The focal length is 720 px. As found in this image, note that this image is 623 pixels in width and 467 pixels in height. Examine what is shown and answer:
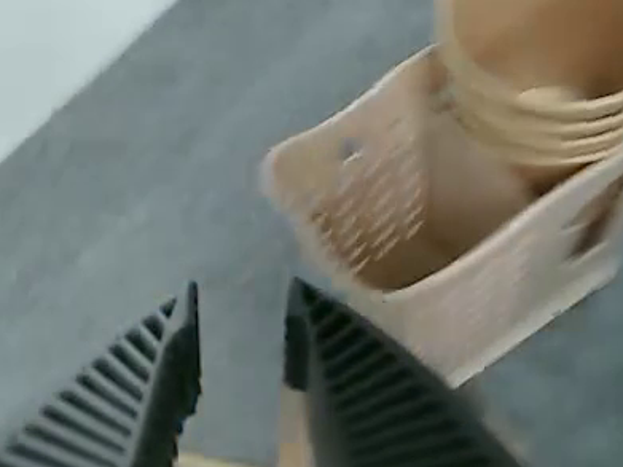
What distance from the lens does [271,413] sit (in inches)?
14.68

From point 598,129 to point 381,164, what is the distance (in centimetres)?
9.2

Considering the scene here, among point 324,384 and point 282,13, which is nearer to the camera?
point 324,384

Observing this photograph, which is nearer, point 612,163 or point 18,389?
point 612,163

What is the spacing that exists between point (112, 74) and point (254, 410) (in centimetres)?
26.3

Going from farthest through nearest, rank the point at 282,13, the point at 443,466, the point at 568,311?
the point at 282,13
the point at 568,311
the point at 443,466

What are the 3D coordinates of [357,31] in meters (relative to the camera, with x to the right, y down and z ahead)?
(0.031, -0.137, 0.486)

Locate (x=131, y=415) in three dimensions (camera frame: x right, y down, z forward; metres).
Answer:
(-0.024, 0.024, 0.096)

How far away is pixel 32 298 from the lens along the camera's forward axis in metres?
0.42

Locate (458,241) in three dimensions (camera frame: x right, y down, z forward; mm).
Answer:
(73, 4, 368)

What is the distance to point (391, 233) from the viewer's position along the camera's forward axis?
365 mm

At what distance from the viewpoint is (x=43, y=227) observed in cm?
44.7

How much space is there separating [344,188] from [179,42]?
9.99 inches

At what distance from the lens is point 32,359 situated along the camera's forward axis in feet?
1.33

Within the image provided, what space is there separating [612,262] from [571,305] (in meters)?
0.03

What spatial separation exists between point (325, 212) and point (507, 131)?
0.08 meters

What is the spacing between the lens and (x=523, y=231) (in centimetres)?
26.1

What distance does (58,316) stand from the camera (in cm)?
41.5

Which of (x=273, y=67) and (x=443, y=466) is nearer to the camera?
(x=443, y=466)

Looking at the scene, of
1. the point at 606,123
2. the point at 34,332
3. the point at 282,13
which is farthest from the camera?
the point at 282,13

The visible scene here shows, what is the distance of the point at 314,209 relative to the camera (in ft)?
0.98

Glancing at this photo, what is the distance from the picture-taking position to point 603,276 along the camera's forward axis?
1.240 ft

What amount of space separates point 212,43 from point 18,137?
15.9 cm
